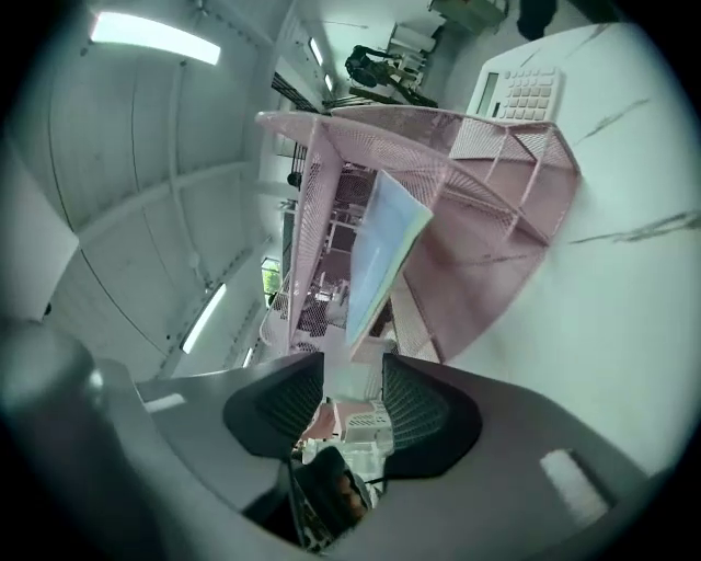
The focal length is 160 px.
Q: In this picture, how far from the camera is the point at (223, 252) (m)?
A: Approx. 2.59 m.
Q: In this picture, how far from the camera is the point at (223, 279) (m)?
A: Approx. 2.65 m.
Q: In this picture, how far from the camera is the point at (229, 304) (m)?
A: Approx. 3.01 m.
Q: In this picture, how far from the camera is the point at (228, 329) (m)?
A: Approx. 3.11 m.
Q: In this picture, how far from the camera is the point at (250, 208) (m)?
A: Approx. 2.82 m.
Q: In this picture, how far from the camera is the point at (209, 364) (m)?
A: Approx. 2.46 m.
